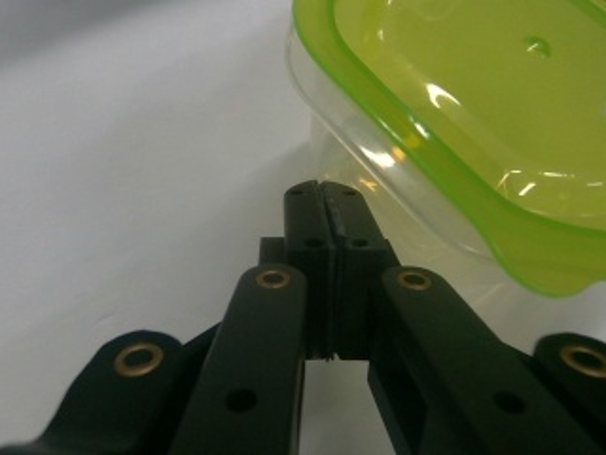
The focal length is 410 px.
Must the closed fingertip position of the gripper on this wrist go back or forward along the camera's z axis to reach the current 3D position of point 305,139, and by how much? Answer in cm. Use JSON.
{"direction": "forward", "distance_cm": 3.1}

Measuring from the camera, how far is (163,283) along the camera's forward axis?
0.118 metres

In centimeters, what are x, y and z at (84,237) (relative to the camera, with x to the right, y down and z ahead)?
(-6.5, 0.3, 11.9)

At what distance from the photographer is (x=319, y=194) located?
12.0cm

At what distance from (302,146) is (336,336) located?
0.075 meters

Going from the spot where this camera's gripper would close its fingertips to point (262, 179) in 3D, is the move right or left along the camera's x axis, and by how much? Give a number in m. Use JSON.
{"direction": "left", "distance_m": 0.020}

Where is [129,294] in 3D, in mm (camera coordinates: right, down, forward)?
(-49, 19, 115)

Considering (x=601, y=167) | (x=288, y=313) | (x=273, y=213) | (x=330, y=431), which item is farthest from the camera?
(x=601, y=167)

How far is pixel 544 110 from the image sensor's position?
6.61 inches

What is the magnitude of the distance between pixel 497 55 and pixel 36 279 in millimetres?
189

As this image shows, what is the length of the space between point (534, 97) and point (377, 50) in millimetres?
67

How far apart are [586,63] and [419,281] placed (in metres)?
0.165

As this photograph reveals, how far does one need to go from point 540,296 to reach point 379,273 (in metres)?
0.067

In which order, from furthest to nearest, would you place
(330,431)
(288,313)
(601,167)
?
1. (601,167)
2. (330,431)
3. (288,313)

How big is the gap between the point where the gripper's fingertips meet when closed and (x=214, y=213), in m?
0.039

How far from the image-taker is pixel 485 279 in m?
0.124

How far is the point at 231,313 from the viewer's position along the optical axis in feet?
0.224

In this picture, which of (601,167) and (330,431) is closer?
(330,431)

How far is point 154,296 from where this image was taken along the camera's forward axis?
0.116m

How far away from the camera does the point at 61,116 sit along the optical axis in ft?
0.439

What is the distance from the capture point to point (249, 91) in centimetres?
15.0

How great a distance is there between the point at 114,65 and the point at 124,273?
7.9 centimetres

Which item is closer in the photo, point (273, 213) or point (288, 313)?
point (288, 313)

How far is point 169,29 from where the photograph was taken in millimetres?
156

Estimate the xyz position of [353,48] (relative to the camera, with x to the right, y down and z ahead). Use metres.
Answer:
(0.020, -0.071, 0.164)

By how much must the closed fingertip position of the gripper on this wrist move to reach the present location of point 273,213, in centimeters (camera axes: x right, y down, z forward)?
(-1.6, -0.7, 2.1)
